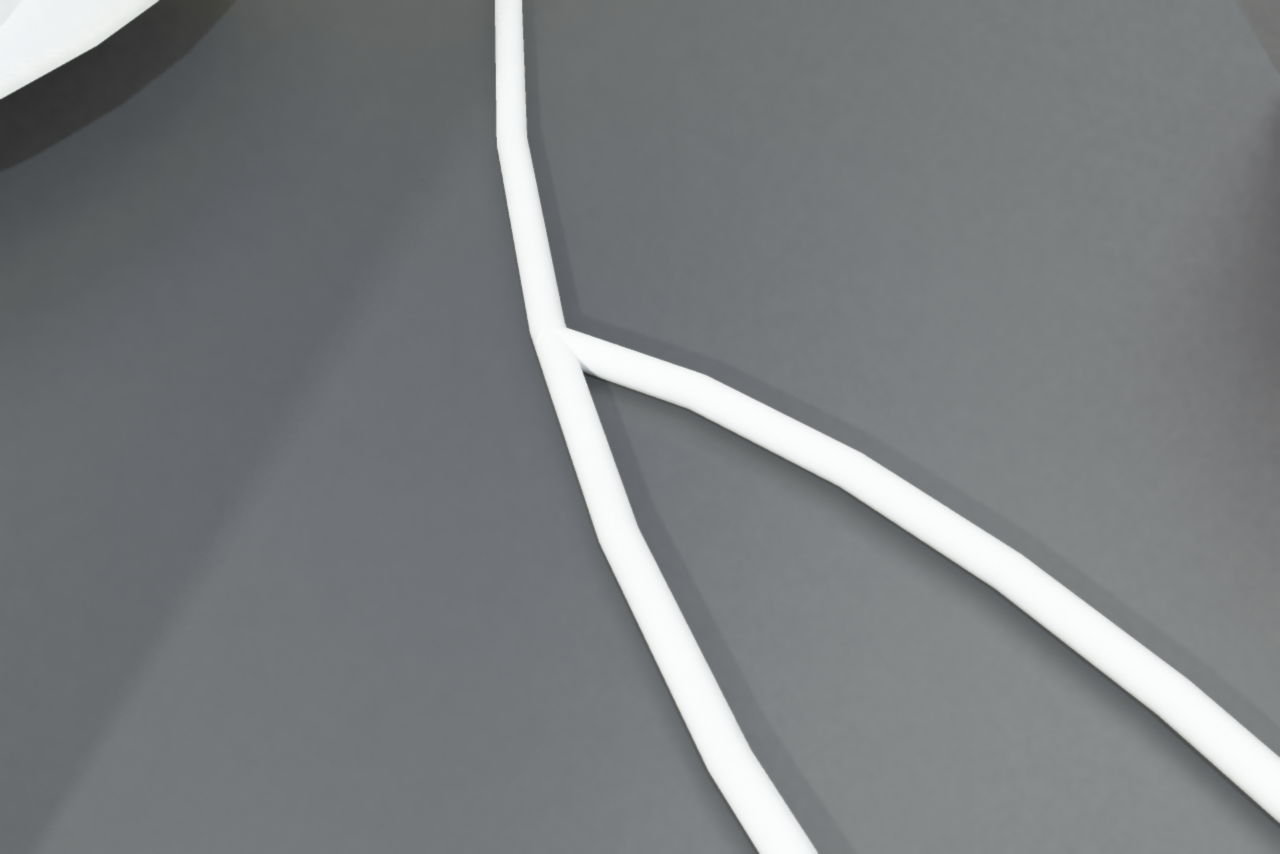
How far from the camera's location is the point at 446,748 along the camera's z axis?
193 mm

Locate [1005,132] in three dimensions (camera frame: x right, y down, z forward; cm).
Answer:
(6.2, -5.0, 28.5)

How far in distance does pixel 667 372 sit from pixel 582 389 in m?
0.012

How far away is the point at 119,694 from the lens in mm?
201

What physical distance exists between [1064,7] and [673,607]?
0.558ft

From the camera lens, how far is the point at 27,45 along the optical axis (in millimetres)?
299

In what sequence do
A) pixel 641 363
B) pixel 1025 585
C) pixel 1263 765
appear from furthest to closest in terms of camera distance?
pixel 641 363, pixel 1025 585, pixel 1263 765

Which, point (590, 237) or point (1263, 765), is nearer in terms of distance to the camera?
point (1263, 765)

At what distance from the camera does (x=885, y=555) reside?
0.699ft

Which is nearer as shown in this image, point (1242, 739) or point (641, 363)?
point (1242, 739)

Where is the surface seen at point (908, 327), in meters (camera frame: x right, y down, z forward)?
(0.039, -0.015, 0.247)

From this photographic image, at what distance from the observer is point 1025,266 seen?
0.257m

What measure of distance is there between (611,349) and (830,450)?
1.44 inches

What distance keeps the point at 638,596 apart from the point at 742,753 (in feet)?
0.088

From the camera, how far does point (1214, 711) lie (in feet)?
0.611

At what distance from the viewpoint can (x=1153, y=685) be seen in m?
0.190

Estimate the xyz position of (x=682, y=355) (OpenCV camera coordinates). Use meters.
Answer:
(0.006, -0.010, 0.244)

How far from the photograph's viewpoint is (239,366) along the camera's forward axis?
0.810ft

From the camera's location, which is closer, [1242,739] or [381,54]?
[1242,739]

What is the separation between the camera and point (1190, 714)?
18.7 cm

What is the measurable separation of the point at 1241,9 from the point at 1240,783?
181 mm

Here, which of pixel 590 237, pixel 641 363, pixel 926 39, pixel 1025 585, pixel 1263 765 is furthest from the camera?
pixel 926 39
